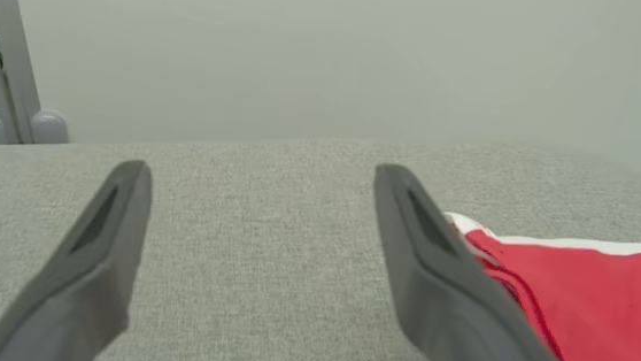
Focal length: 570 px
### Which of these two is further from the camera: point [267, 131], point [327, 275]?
Point [267, 131].

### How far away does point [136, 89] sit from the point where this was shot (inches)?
Roughly 25.2 in.

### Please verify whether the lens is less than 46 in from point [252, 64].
Yes.

